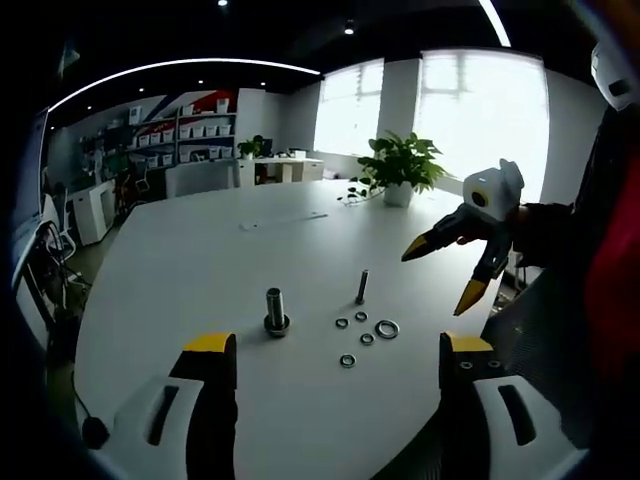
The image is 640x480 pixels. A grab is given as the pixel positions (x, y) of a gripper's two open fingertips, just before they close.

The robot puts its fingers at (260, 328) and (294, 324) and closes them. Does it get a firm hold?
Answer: No

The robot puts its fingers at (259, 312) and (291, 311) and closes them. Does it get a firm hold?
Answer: Yes

